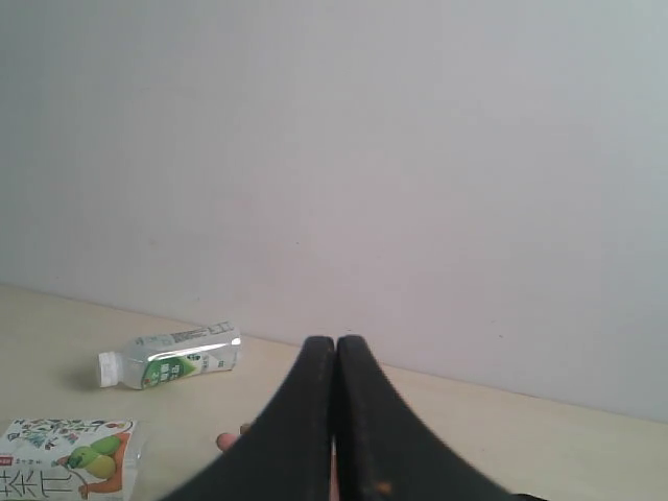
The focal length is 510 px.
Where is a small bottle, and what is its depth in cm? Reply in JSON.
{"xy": [151, 360], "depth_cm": 62.6}
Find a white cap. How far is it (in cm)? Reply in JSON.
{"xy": [110, 359], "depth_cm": 61.8}
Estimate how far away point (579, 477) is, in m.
0.569
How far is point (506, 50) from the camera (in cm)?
61.0
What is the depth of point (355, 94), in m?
0.664
